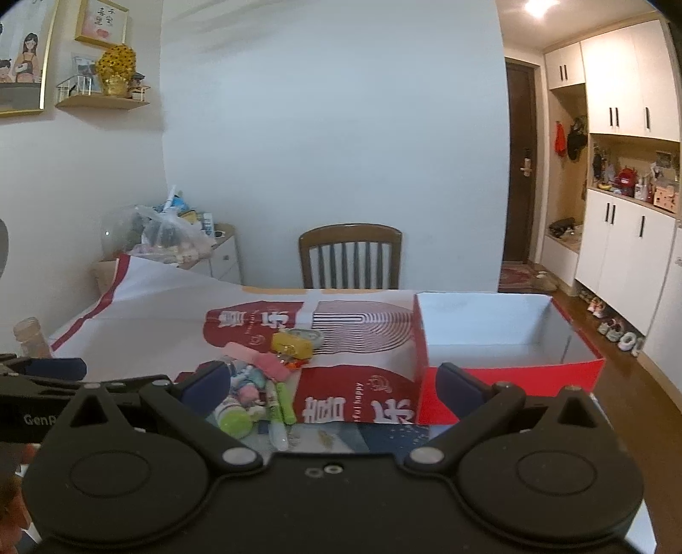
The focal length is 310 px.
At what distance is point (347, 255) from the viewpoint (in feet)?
4.755

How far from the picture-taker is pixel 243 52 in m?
1.089

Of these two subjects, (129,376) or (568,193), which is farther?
(568,193)

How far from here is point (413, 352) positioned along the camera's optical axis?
1.863 ft

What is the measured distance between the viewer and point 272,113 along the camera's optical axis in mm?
1215

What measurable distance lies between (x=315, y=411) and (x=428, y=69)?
136.7 centimetres

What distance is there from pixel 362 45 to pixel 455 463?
1485mm

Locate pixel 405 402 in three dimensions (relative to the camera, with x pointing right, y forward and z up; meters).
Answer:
(0.107, 0.453, -0.167)

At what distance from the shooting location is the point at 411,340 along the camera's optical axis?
1.972ft

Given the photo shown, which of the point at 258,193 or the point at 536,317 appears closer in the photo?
the point at 536,317

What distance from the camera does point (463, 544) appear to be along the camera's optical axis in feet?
0.111

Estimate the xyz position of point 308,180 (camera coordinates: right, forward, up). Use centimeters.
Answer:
(-11.2, 133.1, 48.6)

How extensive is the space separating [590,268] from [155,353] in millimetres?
2803

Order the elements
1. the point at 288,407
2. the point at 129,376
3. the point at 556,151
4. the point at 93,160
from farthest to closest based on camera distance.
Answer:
1. the point at 556,151
2. the point at 93,160
3. the point at 129,376
4. the point at 288,407

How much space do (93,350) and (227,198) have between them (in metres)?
0.992

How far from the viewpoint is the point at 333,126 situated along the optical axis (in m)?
1.226

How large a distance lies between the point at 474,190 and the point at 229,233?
112.9cm

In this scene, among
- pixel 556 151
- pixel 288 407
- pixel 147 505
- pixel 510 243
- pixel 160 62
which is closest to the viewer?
pixel 147 505

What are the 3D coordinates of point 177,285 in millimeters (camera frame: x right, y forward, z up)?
(-475, 884, 19)

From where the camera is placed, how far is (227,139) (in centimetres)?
127.0

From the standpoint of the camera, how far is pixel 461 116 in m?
1.154

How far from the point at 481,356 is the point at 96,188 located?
1.286 metres

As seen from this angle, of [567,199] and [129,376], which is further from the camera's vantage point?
[567,199]
